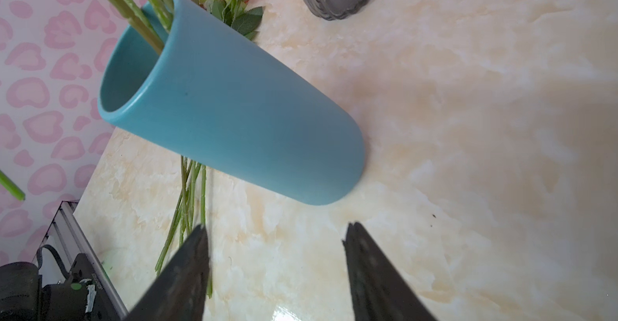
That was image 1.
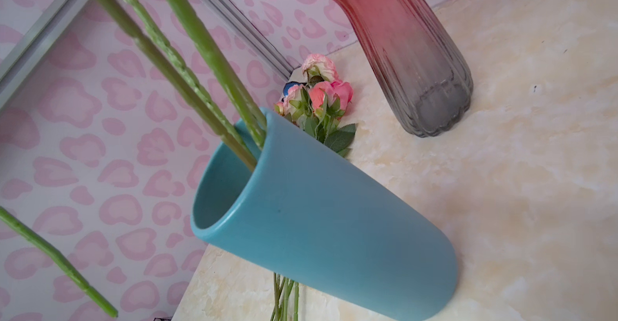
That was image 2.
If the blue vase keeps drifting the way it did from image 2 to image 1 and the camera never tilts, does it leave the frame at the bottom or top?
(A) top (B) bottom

A

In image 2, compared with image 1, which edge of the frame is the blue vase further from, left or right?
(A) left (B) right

A

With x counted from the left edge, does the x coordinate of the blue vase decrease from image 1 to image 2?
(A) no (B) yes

A

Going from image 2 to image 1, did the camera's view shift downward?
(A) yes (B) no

A

